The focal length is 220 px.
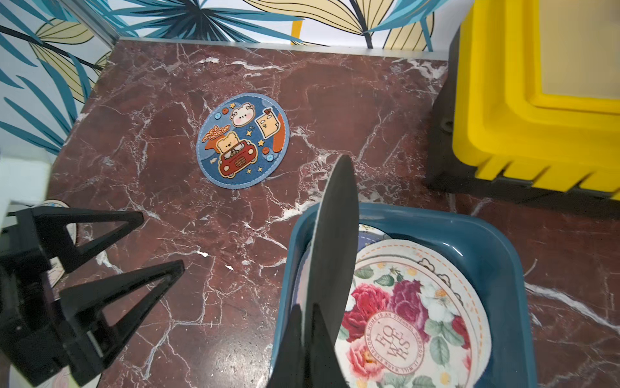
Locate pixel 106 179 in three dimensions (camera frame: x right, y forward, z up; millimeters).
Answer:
(-396, 437, 21)

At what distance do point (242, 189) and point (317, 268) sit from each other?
1.020 ft

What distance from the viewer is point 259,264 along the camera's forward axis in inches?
13.50

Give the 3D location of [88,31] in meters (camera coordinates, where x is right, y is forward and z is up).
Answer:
(-0.541, 0.546, 0.372)

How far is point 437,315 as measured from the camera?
26.3 cm

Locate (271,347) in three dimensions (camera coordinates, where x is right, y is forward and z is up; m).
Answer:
(-0.046, 0.309, -0.207)

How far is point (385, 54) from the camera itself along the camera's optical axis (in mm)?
413

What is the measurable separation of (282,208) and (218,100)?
0.254 metres

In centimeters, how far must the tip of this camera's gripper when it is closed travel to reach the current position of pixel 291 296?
18.5

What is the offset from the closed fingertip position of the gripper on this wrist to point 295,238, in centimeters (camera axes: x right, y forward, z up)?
(-1.1, 17.6, -0.4)

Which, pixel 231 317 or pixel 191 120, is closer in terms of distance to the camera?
pixel 231 317

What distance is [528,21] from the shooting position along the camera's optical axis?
179 mm

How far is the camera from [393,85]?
38.7 centimetres

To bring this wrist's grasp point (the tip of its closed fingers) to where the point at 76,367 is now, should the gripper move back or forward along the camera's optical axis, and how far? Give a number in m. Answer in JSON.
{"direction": "forward", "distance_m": 0.047}

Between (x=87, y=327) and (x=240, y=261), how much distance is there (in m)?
0.214

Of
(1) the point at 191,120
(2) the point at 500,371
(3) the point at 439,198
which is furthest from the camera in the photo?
(1) the point at 191,120

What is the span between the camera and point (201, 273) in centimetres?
35.4

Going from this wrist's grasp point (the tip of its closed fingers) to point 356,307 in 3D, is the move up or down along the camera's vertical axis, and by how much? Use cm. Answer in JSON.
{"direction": "down", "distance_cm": 8.9}

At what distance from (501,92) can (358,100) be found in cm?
24.0

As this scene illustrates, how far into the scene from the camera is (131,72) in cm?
50.9

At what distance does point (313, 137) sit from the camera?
386 mm

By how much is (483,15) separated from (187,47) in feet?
1.795

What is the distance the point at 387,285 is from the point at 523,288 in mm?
131

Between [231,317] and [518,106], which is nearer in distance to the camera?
[518,106]

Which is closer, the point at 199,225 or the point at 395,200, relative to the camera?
the point at 395,200

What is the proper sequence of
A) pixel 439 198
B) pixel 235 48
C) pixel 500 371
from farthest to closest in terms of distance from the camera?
pixel 235 48, pixel 439 198, pixel 500 371

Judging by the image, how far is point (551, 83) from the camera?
16.4 cm
